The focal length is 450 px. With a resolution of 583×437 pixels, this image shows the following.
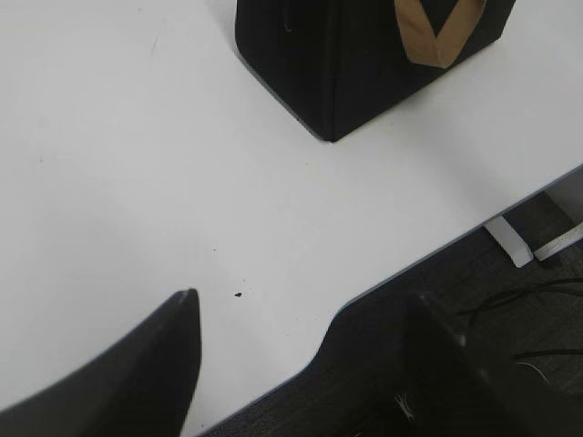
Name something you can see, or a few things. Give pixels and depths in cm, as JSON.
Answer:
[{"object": "bag", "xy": [345, 54], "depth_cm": 34.1}]

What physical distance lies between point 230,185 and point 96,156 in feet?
0.397

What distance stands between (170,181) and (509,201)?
0.955ft

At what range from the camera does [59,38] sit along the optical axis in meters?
0.460

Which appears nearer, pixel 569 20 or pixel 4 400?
pixel 4 400

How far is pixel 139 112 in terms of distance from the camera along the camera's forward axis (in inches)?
16.48

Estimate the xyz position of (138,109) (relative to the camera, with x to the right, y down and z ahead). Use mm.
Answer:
(-143, -88, 420)

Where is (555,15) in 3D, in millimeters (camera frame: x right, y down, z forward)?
(297, -213, 509)

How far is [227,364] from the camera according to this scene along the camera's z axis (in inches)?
12.35

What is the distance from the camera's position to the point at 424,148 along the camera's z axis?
412 millimetres

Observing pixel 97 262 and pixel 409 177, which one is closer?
pixel 97 262

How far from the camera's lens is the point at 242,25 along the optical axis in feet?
1.411

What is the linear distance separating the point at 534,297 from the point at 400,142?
97.9cm

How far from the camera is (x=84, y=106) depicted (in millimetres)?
419

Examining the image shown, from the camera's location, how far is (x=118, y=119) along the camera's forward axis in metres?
0.413

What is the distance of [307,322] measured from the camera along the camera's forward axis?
330 mm

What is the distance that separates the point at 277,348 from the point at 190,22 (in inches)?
13.80
